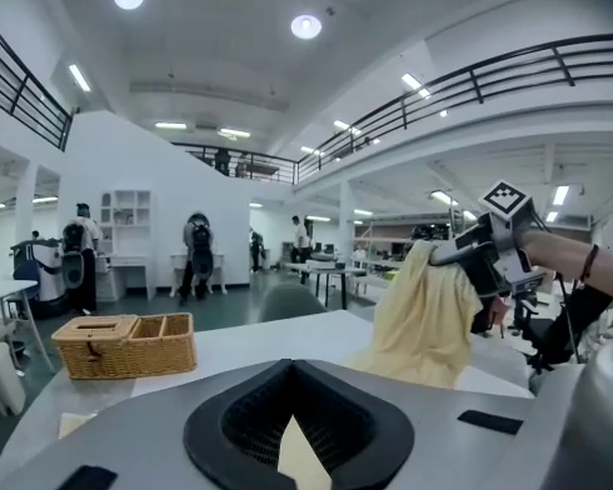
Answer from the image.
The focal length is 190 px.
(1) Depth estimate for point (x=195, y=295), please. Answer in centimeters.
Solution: 295.7 cm
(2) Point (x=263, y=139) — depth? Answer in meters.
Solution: 8.193 m
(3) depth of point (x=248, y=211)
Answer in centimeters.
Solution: 389.2 cm
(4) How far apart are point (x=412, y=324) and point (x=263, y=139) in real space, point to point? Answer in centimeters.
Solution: 964.0 cm
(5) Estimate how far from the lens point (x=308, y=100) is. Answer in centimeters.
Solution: 523.9 cm
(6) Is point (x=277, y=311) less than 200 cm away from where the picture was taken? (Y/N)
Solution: Y
